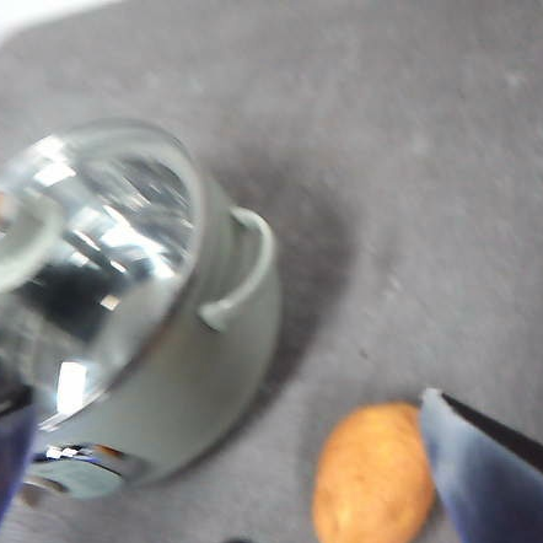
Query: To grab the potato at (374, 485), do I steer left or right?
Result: right
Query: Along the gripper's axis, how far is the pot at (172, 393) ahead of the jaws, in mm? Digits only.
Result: 158
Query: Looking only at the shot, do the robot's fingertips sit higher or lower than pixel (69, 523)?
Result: higher
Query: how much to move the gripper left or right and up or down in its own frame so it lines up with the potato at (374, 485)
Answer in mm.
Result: right: 73, down: 120
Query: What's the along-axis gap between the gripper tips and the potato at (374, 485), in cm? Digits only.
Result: 11.0
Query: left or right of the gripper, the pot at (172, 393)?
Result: left
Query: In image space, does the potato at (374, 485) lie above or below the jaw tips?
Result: below
